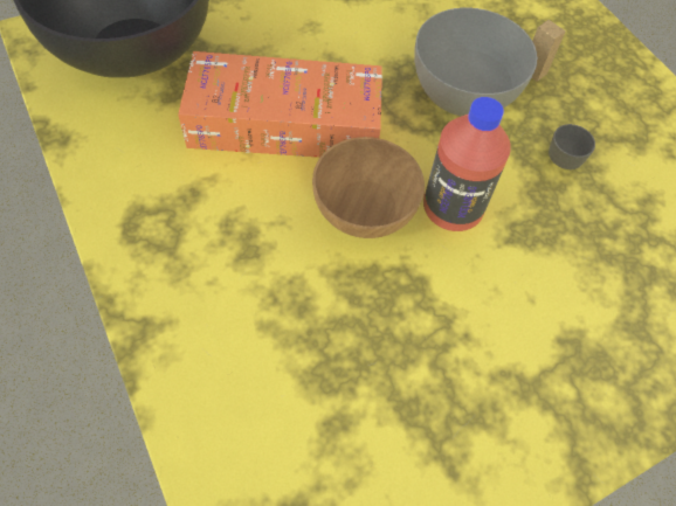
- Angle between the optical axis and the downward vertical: 29°
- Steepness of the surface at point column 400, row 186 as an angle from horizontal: 49°
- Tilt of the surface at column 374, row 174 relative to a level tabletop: 44°
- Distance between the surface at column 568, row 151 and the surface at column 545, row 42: 13.8 centimeters
